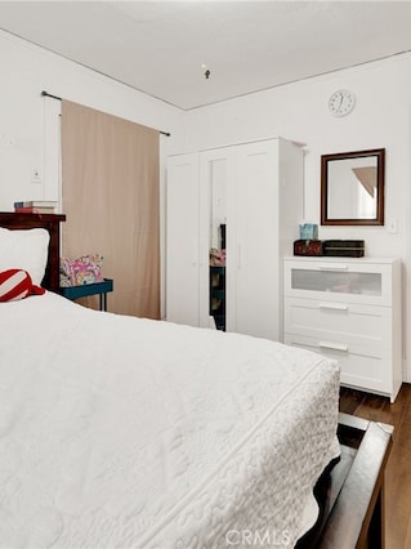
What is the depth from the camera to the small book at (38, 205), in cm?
255.9
